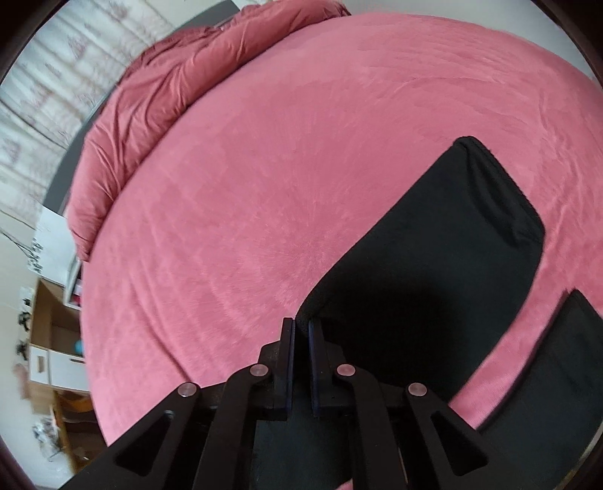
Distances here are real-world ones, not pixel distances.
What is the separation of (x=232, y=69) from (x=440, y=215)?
0.939 meters

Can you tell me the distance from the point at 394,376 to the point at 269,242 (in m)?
0.195

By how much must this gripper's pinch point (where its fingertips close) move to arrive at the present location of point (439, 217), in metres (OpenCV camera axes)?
(0.099, -0.067, 0.012)

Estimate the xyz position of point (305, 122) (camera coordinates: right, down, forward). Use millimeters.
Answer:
(10, -212, 313)

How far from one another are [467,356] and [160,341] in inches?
15.38

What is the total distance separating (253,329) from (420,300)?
0.172 m

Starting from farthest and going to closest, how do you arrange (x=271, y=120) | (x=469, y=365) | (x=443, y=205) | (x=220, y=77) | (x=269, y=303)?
1. (x=220, y=77)
2. (x=271, y=120)
3. (x=269, y=303)
4. (x=443, y=205)
5. (x=469, y=365)

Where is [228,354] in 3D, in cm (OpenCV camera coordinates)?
(-8.0, 10.8, 24.2)

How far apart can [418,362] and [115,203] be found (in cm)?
103.8

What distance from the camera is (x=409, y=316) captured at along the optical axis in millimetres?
130

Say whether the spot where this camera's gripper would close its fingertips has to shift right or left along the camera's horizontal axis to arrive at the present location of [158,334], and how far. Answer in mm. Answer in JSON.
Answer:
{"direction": "left", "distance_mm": 228}

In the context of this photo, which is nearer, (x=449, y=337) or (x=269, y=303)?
(x=449, y=337)

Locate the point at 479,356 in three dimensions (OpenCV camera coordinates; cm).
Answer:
(12.0, 6.4, 11.0)

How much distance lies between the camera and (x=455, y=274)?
128 mm

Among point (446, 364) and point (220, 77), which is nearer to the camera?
point (446, 364)

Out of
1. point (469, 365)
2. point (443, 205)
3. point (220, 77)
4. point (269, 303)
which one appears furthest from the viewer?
point (220, 77)

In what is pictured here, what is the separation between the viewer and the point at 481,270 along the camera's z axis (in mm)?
121

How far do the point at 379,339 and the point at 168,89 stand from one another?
1.032 metres

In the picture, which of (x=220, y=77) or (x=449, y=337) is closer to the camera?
(x=449, y=337)

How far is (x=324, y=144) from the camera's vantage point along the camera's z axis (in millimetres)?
276

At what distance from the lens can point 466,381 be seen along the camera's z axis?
10.9cm

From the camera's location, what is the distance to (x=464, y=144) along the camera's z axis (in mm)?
152

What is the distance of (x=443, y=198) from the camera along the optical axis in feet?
0.473

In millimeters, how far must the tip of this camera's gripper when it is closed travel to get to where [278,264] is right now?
127

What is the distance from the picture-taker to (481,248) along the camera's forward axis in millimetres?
124

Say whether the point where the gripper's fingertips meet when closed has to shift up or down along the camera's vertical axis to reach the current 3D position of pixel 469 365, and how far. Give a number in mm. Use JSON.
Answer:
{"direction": "down", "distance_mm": 33}

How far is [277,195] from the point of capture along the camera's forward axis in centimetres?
28.3
